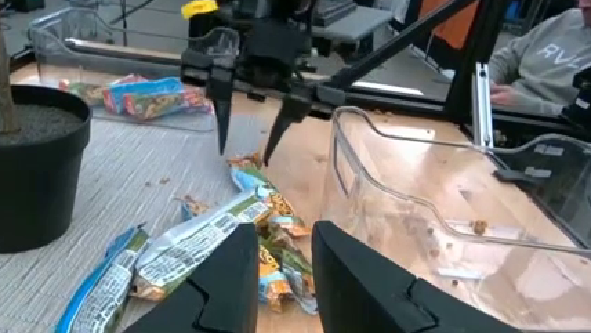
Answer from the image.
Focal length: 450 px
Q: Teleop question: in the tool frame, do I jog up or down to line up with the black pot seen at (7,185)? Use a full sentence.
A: In the tool frame, pointing straight at the black pot seen at (7,185) requires the gripper to move down.
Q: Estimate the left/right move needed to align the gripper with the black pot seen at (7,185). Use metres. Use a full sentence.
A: The left/right gap between the gripper fingers and the black pot measures 0.167 meters to the left.
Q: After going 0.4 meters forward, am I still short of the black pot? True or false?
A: False.
